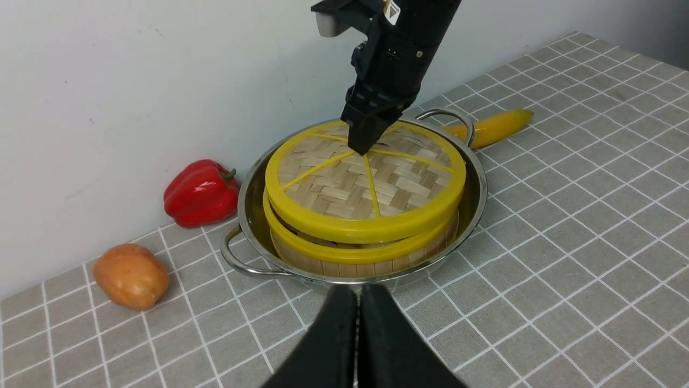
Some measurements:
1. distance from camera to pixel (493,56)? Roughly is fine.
Depth: 0.82 m.
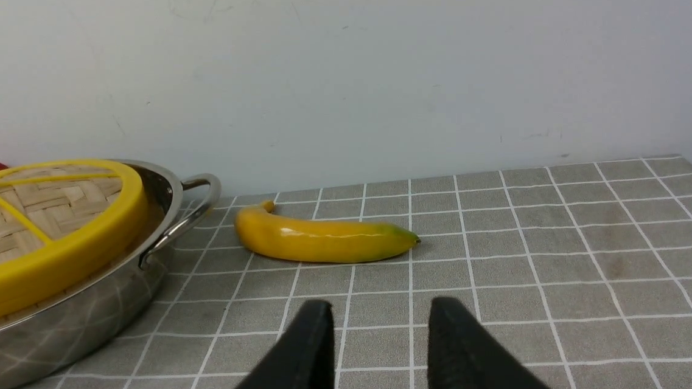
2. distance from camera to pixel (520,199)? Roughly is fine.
Depth: 0.49 m.
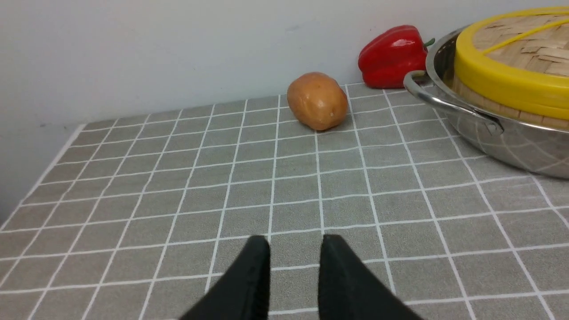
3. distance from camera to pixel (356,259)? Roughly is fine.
Depth: 0.10 m.
